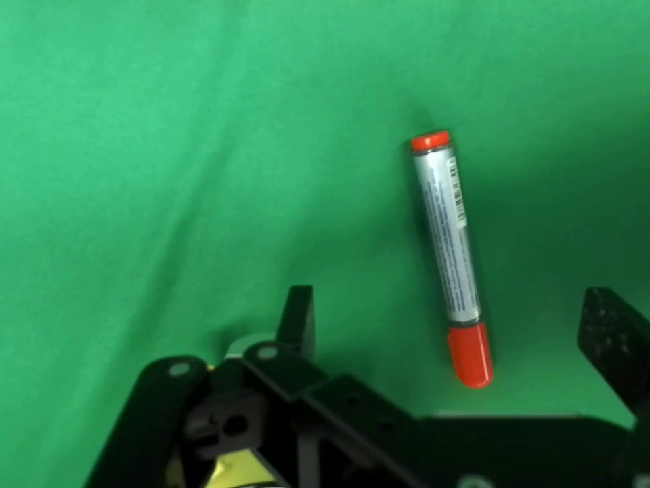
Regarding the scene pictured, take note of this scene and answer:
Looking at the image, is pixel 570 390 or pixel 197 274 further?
pixel 570 390

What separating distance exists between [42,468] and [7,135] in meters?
0.167

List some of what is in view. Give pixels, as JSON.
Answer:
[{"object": "cup", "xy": [237, 469]}]

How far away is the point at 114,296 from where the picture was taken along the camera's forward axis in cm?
24.3

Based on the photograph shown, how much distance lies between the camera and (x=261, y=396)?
0.111 meters

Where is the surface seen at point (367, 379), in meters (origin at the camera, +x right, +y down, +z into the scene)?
(0.022, 0.071, 0.257)

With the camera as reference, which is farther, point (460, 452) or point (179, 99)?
point (179, 99)

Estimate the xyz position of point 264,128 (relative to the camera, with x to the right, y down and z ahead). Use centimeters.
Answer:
(-2.7, -5.2, 22.4)

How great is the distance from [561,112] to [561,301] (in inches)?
3.72

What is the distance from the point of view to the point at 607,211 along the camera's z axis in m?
0.237

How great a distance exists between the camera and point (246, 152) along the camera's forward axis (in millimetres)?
227

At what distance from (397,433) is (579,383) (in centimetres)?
22.3

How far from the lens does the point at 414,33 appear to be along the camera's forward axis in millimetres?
215

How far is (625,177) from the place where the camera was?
0.233m

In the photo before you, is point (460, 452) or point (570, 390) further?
point (570, 390)

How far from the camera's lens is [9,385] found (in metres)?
0.253

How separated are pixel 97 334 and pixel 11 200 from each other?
0.071m

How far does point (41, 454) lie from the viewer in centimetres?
26.3
